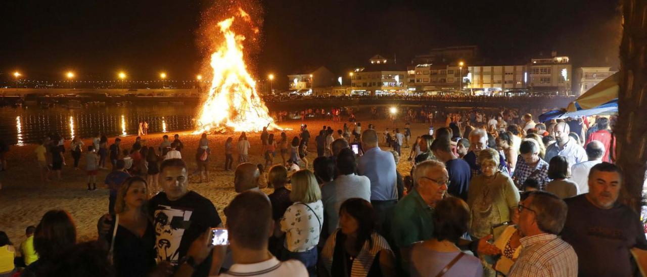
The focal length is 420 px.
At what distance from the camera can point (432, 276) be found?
2875mm

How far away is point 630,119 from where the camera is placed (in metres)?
3.72

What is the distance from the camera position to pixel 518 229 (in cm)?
334

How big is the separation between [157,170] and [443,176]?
418 inches

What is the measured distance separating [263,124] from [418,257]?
31.6m

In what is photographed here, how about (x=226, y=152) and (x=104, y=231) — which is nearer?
(x=104, y=231)

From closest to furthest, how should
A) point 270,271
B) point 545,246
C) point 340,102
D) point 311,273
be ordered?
point 270,271
point 545,246
point 311,273
point 340,102

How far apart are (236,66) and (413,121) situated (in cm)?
2054

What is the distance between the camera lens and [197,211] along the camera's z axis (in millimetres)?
3418

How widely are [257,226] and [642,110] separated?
11.4 feet

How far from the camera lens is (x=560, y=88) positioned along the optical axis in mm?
73875

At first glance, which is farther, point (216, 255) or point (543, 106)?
point (543, 106)

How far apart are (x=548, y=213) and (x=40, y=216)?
11892 mm

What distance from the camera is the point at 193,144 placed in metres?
25.8

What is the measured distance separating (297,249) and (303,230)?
0.62 ft

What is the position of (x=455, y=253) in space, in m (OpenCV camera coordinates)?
(0.90, 0.78, 2.87)

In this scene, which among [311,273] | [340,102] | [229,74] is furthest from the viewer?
[340,102]

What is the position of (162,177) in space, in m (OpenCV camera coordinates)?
(-1.33, 0.32, 3.51)

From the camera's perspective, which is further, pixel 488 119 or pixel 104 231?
pixel 488 119

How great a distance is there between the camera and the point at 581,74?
73.4m

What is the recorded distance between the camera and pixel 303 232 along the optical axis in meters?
4.01

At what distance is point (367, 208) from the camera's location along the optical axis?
10.3 ft

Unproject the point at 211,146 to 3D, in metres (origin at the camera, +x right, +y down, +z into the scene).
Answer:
(-6.52, 0.49, 24.64)
